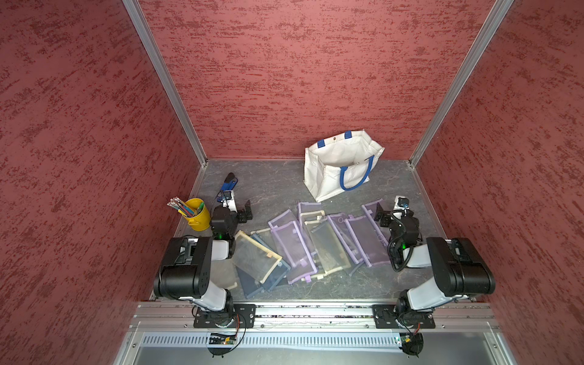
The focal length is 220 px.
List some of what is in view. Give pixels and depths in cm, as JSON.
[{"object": "beige mesh pouch", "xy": [331, 256], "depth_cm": 85.0}, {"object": "beige trim mesh pouch", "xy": [257, 261], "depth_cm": 88.4}, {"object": "white canvas tote bag", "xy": [345, 161], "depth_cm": 114.4}, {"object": "dark blue mesh pouch", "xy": [252, 288], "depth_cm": 80.6}, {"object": "small purple pouch", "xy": [370, 209], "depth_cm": 102.2}]
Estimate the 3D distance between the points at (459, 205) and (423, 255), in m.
0.48
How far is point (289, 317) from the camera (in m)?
0.77
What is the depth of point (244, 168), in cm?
119.0
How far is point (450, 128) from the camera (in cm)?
98.7
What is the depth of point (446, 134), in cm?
101.2
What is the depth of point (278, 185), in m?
1.13
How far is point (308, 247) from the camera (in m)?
0.88
